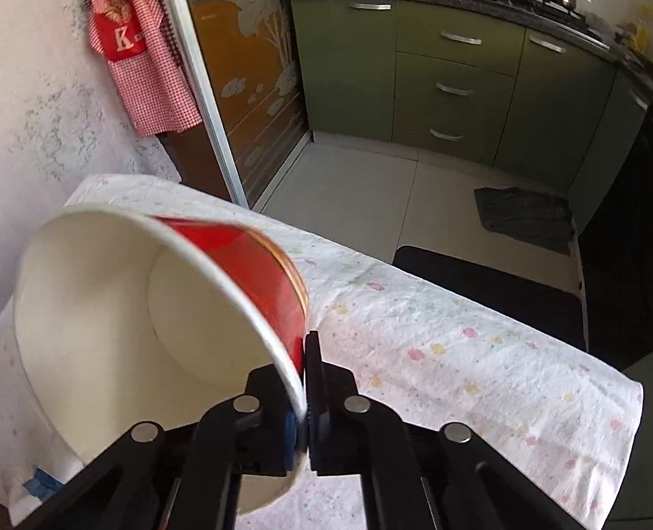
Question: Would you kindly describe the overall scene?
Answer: A black gripper is holding the rim of a paper cup with a red outside over a table covered by a white cloth with small colored dots. Behind the table is a kitchen with green cabinets, a dark countertop and a light tiled floor. A red and white checked cloth hangs on the wall at the upper left.

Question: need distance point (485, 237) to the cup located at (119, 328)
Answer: 48.7 inches

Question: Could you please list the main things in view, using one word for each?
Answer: Cup, gripper, tablecloth, cabinets, drawers, countertop, floor, cloth, wall

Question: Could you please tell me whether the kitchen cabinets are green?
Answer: Yes, the kitchen cabinets are green.

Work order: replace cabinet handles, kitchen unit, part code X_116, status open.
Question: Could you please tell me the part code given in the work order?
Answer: The part code in the work order is X_116.

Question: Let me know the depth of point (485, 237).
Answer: 44.6 inches

